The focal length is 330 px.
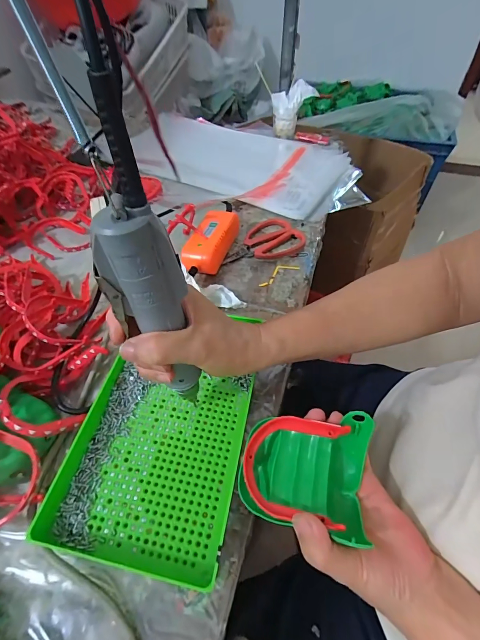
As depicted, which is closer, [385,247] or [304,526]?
[304,526]

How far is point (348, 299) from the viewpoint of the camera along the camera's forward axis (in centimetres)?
30.7

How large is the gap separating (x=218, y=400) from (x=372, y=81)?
229.4 cm

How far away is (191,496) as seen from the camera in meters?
0.29

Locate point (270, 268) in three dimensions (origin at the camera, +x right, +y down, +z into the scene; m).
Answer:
(0.045, -0.078, 0.491)

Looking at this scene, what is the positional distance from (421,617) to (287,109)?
867 millimetres

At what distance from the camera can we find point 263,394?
14.34 inches

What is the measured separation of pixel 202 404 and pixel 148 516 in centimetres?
10.8

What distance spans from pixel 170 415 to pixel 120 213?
8.91 inches

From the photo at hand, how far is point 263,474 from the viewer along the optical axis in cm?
27.5

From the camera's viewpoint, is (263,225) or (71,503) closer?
(71,503)

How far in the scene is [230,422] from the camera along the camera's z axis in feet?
1.09

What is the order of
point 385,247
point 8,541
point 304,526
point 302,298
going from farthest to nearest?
point 385,247 > point 302,298 > point 8,541 > point 304,526

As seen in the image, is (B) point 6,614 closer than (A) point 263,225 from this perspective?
Yes

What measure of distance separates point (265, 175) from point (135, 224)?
0.72 metres

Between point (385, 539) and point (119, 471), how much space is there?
230 millimetres

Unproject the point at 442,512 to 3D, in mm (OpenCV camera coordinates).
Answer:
(161, 153, 260)

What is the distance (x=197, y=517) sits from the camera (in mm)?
281

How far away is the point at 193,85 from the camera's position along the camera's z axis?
7.642 feet

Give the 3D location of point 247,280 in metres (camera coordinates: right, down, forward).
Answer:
(0.011, -0.058, 0.478)

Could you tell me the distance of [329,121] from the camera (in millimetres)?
1599

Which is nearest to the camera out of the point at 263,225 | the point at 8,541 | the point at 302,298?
the point at 8,541

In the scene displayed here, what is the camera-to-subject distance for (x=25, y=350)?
38.2 centimetres
